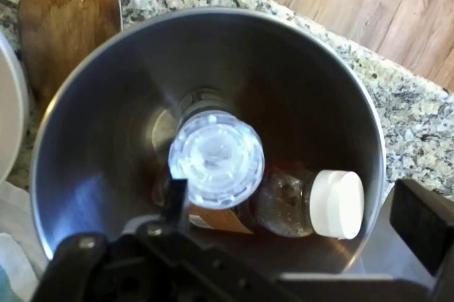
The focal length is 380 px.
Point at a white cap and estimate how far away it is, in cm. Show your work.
Position in the image: (336, 204)
Opposite edges: (335, 237), (338, 170)
Size in the image = sqrt((338 - 335)**2 + (237 - 170)**2) = 67 px
Actual size ~ 3.9 cm
Distance = focal length * actual size / size in the image = 380 * 3.9 / 67 = 22.1 cm
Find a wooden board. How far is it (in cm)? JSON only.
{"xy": [66, 31], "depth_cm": 27.5}
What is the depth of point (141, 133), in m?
0.305
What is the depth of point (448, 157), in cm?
37.1
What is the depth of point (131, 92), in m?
0.266
